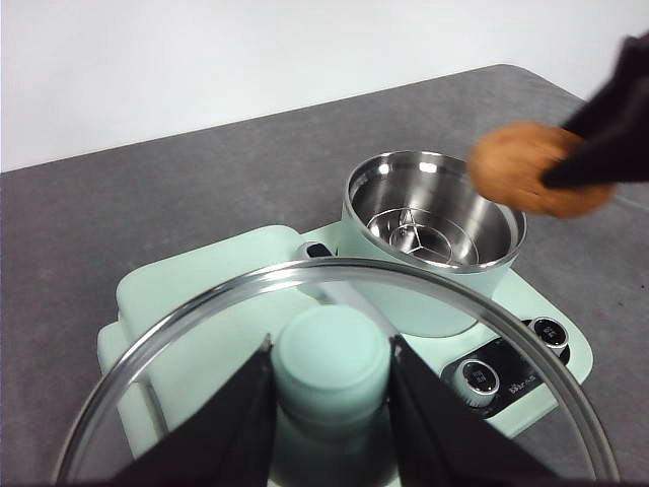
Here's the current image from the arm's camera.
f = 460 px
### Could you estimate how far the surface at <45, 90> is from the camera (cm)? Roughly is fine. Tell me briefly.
55 cm, roughly.

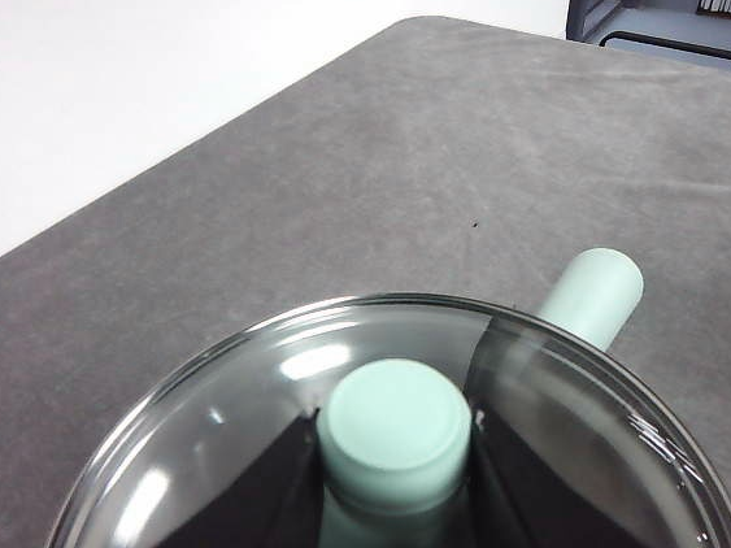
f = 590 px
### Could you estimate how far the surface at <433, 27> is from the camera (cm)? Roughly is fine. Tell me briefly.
75 cm, roughly.

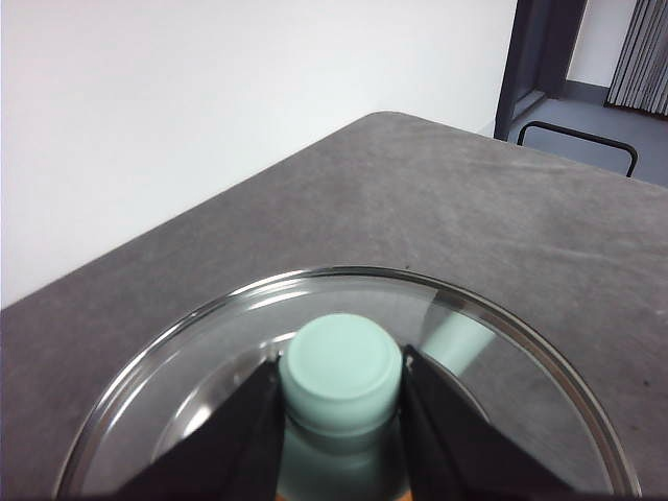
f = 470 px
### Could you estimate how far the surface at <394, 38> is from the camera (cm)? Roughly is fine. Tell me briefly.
84 cm, roughly.

